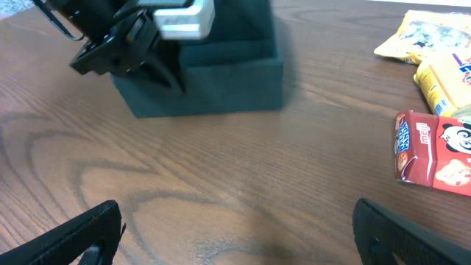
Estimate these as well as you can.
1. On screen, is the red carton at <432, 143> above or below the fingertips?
above
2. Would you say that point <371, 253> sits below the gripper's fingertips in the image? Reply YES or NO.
YES
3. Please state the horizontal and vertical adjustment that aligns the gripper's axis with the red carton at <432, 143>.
6.7 inches right; 0.9 inches down
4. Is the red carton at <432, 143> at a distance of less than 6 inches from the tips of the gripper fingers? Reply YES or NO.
NO
